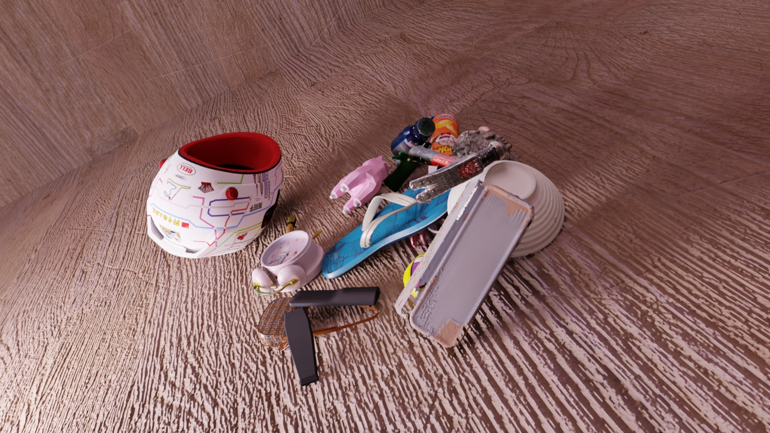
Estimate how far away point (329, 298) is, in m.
0.865
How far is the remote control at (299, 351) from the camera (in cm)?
81.2
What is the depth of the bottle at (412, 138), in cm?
117.3
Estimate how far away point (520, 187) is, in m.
0.786
